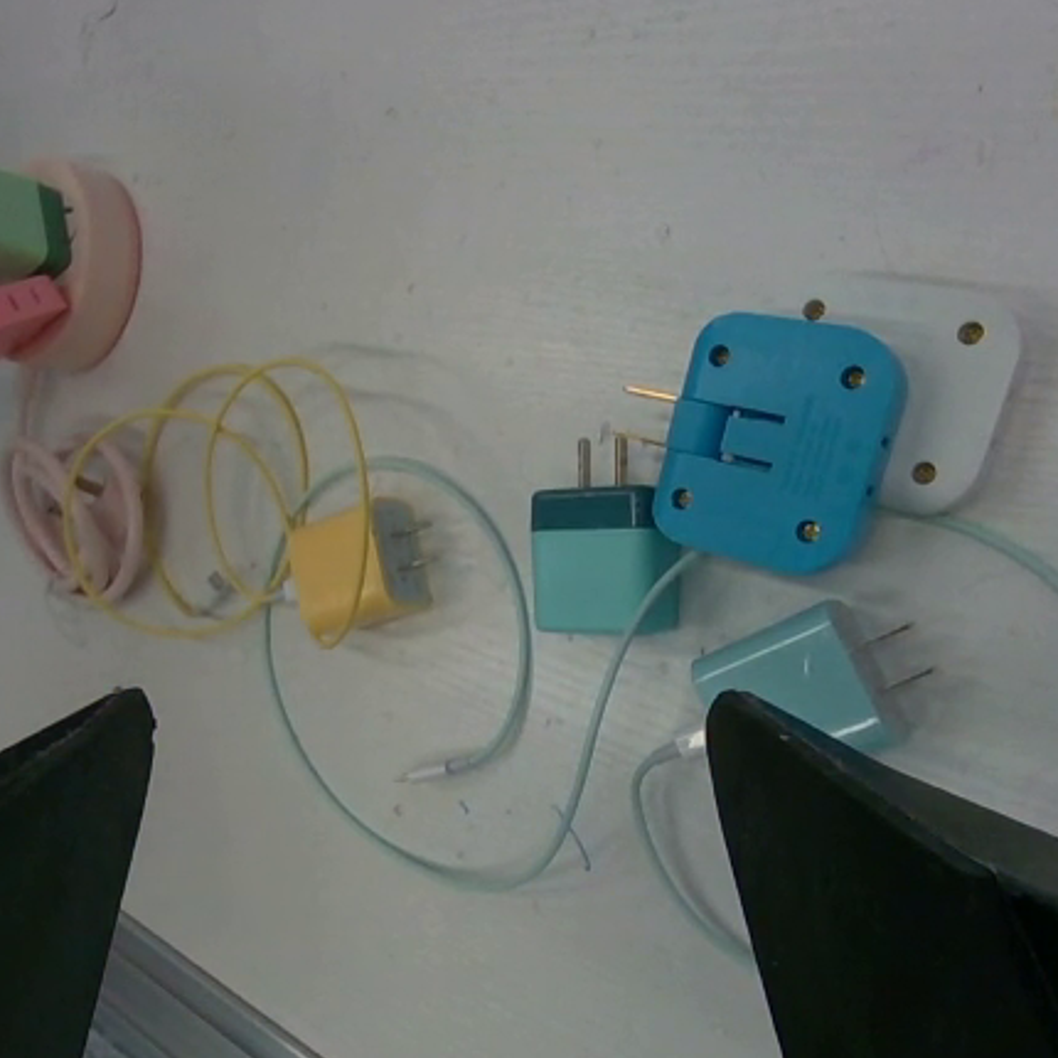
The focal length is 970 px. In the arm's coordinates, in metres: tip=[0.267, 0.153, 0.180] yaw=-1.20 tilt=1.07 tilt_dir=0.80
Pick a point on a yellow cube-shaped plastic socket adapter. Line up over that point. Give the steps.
Yellow cube-shaped plastic socket adapter: pixel (323, 549)
Going straight down, the gripper lands at: (781, 676)
Offset right in the picture ~ -0.153 m
Offset up in the picture ~ 0.043 m
Picture right, in the arm's axes = (cos(yaw), sin(yaw)) = (cos(-1.20), sin(-1.20)) = (0.362, -0.932)
Picture up, in the arm's axes = (-sin(yaw), cos(yaw)) = (0.932, 0.362)
Move = offset right * picture right + offset up * picture up = -0.153 * (0.362, -0.932) + 0.043 * (0.932, 0.362) = (-0.015, 0.158) m
Goal = tip + move = (0.267, 0.153) + (-0.015, 0.158) = (0.252, 0.311) m
Distance to move = sqrt((-0.015)**2 + 0.158**2) = 0.159 m
Lined up before moving (within 0.02 m)? 0.159 >= 0.02, so no
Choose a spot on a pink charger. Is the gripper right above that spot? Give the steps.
Pink charger: pixel (6, 316)
Going straight down, the gripper lands at: (781, 676)
Offset right in the picture ~ -0.307 m
Offset up in the picture ~ 0.152 m
Picture right, in the arm's axes = (cos(yaw), sin(yaw)) = (cos(-1.20), sin(-1.20)) = (0.362, -0.932)
Picture up, in the arm's axes = (-sin(yaw), cos(yaw)) = (0.932, 0.362)
Move = offset right * picture right + offset up * picture up = -0.307 * (0.362, -0.932) + 0.152 * (0.932, 0.362) = (0.031, 0.341) m
Goal = tip + move = (0.267, 0.153) + (0.031, 0.341) = (0.298, 0.494) m
Distance to move = sqrt(0.031**2 + 0.341**2) = 0.342 m
Lined up (within 0.02 m)? 0.342 >= 0.02, so no
